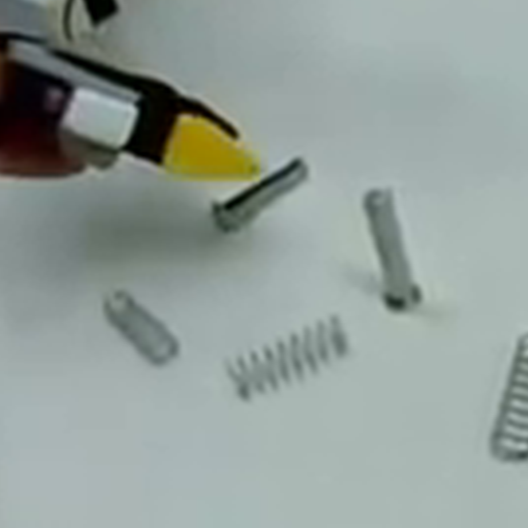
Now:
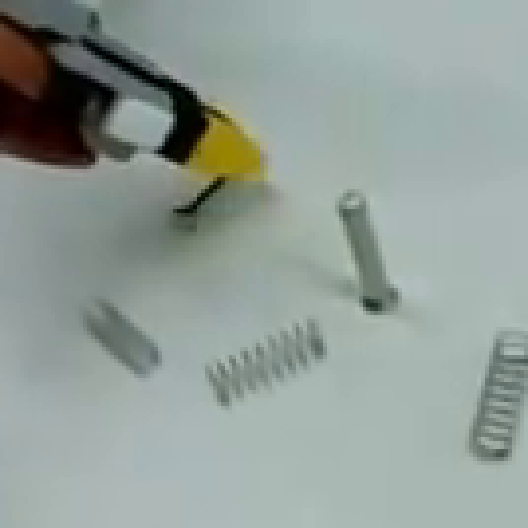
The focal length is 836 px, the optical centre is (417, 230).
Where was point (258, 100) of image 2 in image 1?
[263, 97]
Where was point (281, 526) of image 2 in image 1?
[298, 522]
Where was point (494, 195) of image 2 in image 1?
[516, 194]
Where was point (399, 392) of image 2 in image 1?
[419, 390]
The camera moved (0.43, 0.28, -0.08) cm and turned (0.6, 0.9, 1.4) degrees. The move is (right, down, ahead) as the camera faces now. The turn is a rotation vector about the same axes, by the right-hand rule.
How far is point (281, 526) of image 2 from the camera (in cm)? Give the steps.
In image 1: (298, 522)
Lens distortion: too large to triangulate
Depth ≈ 28.7 cm
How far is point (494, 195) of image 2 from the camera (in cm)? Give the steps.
In image 1: (516, 194)
Lens distortion: small
Corrected for the turn = (516, 194) rotated by (-0.6, -0.9, -1.4) degrees = (502, 201)
Shift in x = 502 − 494 = 8 px, too small to triangulate
Depth ≈ 41.7 cm
